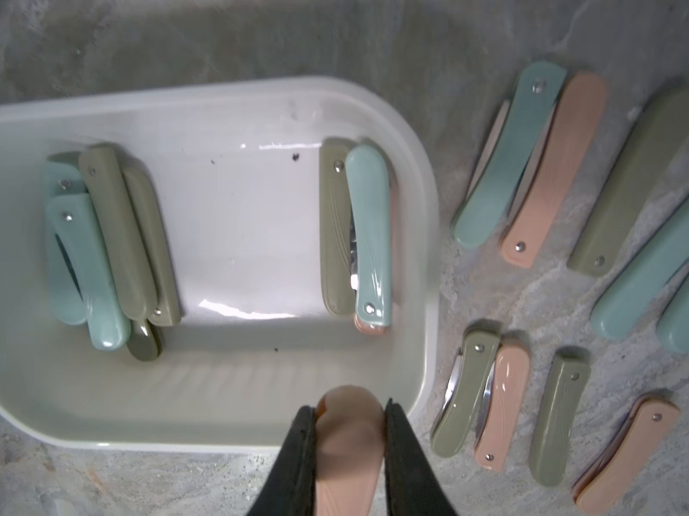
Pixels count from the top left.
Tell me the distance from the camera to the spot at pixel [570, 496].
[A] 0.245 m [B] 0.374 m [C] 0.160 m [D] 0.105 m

A

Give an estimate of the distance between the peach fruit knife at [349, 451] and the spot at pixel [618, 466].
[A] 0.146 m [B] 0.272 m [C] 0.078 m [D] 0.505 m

B

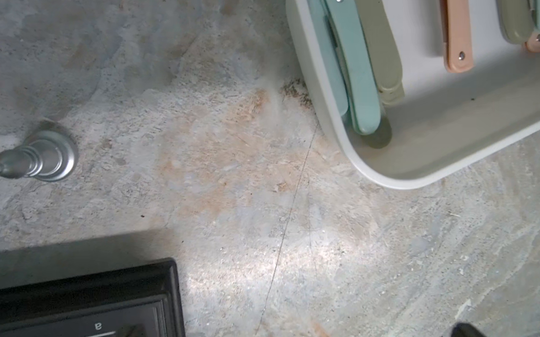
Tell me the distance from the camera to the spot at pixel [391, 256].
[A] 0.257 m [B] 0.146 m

A

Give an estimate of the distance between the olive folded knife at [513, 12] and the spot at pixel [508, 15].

0.004 m

